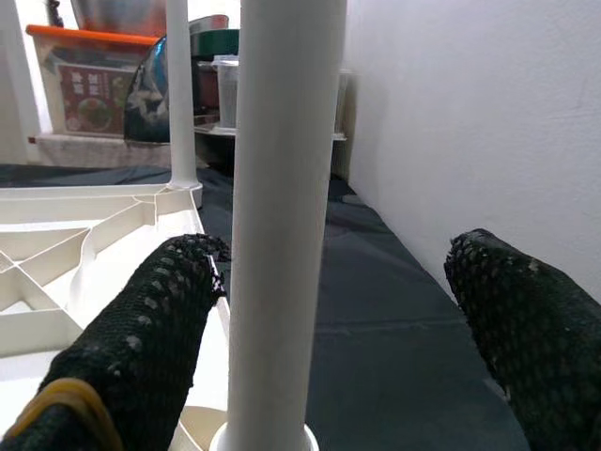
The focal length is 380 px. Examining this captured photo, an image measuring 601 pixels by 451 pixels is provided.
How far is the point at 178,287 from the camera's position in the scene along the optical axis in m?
0.076

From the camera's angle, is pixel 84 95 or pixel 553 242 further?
pixel 84 95

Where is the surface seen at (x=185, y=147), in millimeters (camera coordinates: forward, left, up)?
(601, 176, 116)

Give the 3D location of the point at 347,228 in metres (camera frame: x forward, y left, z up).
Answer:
(0.590, -0.077, -0.011)

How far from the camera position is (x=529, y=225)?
0.384 meters

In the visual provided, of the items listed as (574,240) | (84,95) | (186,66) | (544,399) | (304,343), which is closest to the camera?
(544,399)

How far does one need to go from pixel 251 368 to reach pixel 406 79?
631 mm

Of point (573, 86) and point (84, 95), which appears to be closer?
point (573, 86)

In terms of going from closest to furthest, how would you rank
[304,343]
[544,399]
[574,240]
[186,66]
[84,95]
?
1. [544,399]
2. [304,343]
3. [574,240]
4. [186,66]
5. [84,95]

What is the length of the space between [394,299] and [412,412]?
0.152 m

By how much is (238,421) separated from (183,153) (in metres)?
0.537

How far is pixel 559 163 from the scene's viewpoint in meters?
0.353

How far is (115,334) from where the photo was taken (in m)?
0.061

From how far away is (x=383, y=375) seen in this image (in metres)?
0.299

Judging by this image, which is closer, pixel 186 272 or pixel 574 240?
pixel 186 272

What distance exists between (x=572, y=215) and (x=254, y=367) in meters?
0.347

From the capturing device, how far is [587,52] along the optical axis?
13.02 inches

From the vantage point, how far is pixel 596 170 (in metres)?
0.319

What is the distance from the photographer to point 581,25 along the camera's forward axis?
33.6 cm

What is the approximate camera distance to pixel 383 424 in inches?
10.07

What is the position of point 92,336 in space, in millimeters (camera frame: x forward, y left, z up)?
(61, 33, -18)

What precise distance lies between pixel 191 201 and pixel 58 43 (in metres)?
0.826

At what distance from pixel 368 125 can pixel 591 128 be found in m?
0.490
